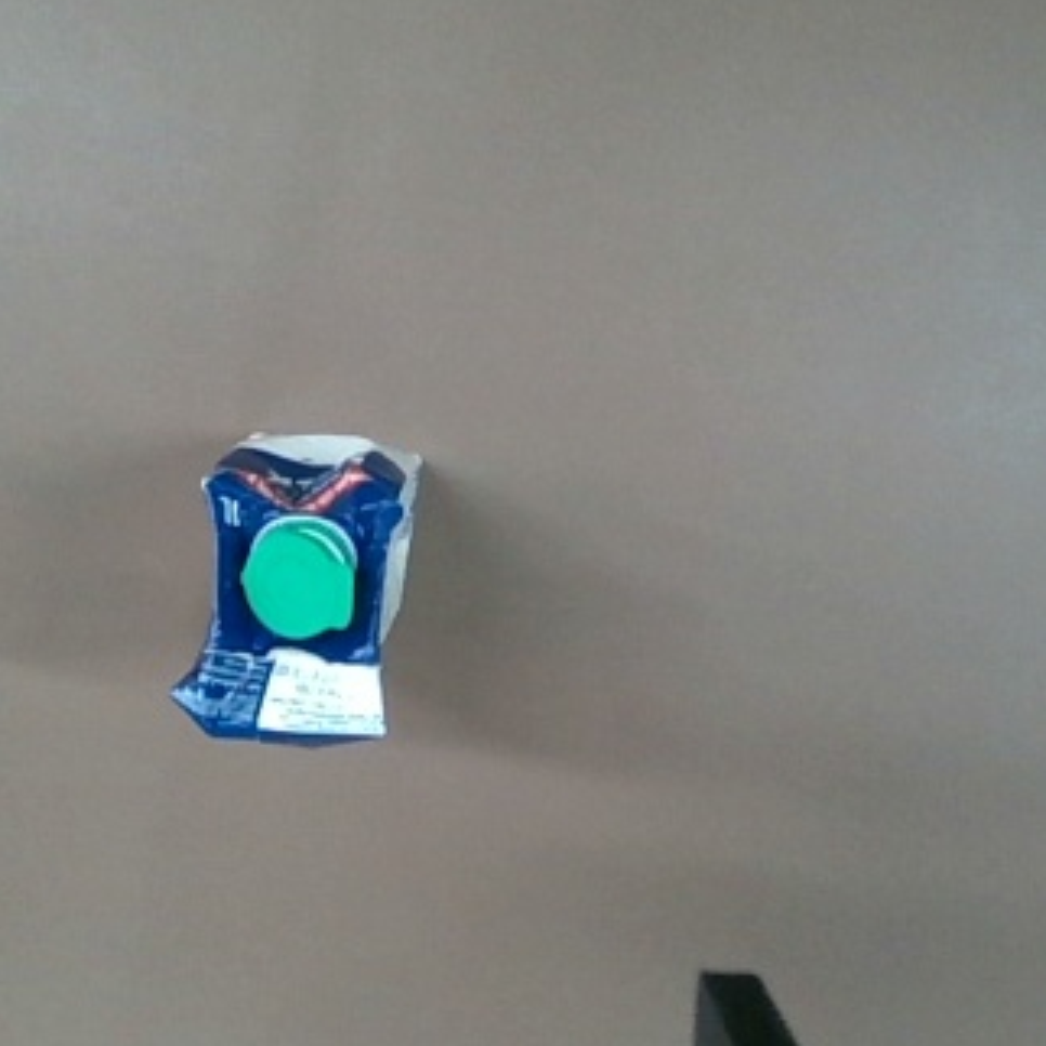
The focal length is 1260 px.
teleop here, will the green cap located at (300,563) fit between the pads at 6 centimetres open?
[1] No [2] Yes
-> [2] Yes
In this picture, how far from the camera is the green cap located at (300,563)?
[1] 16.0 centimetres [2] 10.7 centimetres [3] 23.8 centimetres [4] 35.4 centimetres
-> [4] 35.4 centimetres
